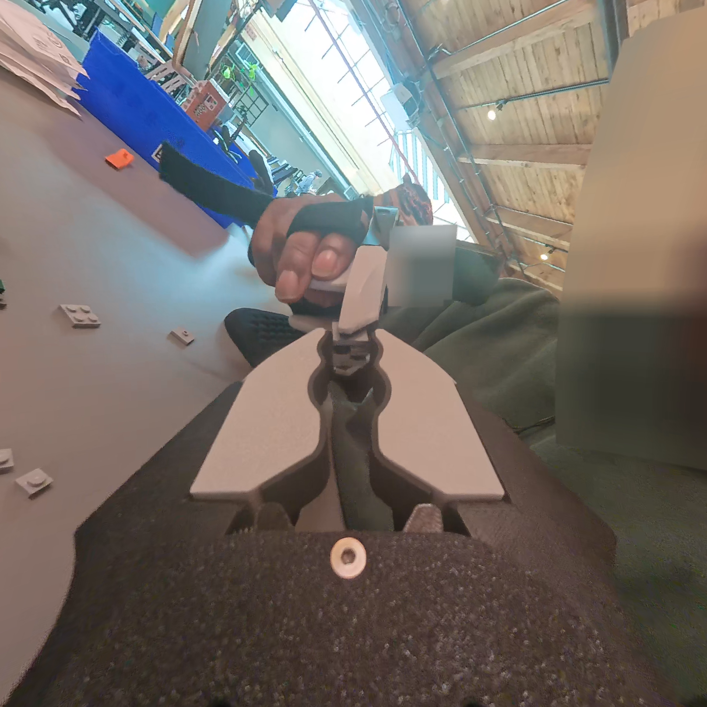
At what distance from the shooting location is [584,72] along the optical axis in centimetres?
264.2

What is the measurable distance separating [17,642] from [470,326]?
0.38 meters

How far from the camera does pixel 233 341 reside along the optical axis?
31.9cm

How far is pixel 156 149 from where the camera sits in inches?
19.54

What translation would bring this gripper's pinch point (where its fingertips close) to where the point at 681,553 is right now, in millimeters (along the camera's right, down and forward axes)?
(195, 127, 31)

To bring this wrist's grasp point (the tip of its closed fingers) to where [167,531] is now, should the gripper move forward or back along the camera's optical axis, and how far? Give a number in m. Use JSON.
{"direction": "back", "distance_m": 0.088}

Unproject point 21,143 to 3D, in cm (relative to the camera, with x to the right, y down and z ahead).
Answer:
(-30.1, -19.1, 26.9)

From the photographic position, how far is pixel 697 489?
19.4 centimetres

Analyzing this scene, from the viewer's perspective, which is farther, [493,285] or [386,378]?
[493,285]

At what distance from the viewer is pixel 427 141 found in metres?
4.64

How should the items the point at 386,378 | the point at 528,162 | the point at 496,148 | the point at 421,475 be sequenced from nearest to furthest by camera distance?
the point at 421,475, the point at 386,378, the point at 528,162, the point at 496,148

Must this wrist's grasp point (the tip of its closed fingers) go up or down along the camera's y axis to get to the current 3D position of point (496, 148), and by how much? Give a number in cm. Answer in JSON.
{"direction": "up", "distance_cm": 286.1}

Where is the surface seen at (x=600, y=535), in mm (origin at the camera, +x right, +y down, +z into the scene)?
(147, 108, 177)

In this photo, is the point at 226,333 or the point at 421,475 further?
the point at 226,333

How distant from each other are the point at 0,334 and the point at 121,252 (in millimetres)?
156

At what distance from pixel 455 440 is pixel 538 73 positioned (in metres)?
4.48

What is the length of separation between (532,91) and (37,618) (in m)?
4.70

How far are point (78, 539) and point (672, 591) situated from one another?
30.1 cm

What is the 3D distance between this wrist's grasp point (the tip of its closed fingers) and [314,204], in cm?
8.1

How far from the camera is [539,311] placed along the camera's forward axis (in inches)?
13.18

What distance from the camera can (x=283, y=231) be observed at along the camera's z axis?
184mm

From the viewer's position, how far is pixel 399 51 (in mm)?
4026

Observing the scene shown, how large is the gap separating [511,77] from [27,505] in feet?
15.80

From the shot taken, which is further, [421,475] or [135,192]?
[135,192]

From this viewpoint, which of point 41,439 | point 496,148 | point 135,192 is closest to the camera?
point 41,439

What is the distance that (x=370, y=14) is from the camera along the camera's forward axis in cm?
378.2

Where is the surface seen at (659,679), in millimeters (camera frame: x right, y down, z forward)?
(158, 168, 153)
